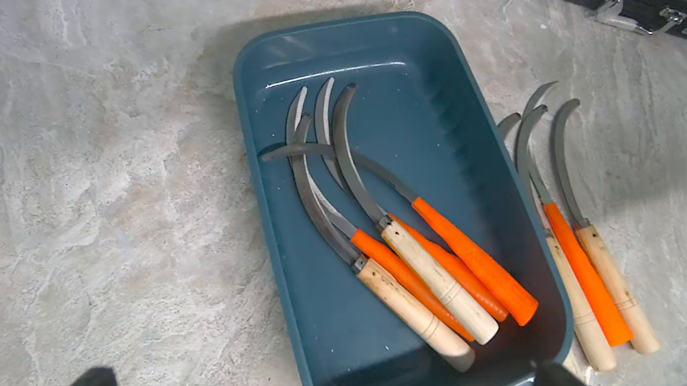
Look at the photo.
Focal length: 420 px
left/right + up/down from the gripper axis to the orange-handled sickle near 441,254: 116 mm right, then 199 mm down
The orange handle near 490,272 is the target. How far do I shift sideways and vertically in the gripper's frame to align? 162 mm right, then 206 mm down
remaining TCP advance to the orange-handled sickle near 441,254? Approx. 263 mm
